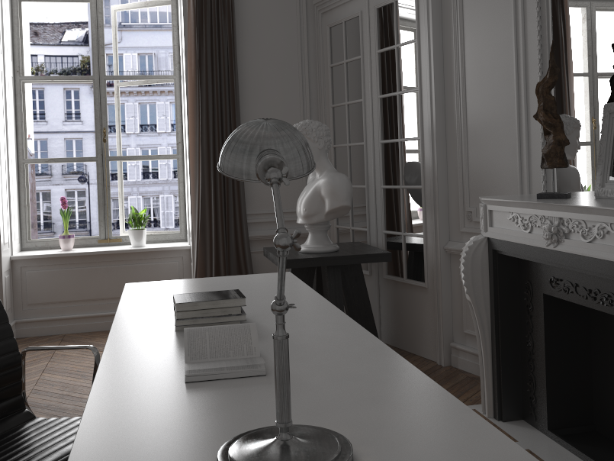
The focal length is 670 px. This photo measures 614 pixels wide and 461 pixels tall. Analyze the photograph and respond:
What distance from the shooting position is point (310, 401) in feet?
5.63

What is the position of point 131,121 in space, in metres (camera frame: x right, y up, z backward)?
(-2.33, 1.44, -8.88)

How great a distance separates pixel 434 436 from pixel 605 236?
147 cm

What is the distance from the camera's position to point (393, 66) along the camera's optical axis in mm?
4744

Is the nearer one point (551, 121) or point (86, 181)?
point (551, 121)

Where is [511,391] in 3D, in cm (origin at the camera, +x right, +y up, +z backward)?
(104, -82, -351)

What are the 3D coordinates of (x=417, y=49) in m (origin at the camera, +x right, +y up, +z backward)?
(0.75, 1.21, -4.46)

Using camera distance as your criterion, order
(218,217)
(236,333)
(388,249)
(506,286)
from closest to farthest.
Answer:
1. (236,333)
2. (506,286)
3. (388,249)
4. (218,217)

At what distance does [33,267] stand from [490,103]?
13.1 ft

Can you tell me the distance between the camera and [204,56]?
543 cm

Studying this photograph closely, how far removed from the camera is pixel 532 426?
3.44m

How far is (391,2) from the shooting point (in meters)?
4.69

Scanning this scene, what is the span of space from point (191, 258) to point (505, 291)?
307cm

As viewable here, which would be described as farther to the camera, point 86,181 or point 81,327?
point 86,181

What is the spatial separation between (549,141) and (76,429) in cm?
237

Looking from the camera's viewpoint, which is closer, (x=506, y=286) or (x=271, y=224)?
(x=506, y=286)

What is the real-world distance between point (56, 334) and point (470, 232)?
362 cm

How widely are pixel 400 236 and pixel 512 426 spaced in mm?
1713

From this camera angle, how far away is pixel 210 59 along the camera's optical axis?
5468mm

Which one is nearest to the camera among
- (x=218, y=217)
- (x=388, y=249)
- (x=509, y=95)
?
(x=509, y=95)

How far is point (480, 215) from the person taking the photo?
361 cm

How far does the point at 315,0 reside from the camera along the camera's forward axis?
5576mm

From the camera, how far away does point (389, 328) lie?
5.06m
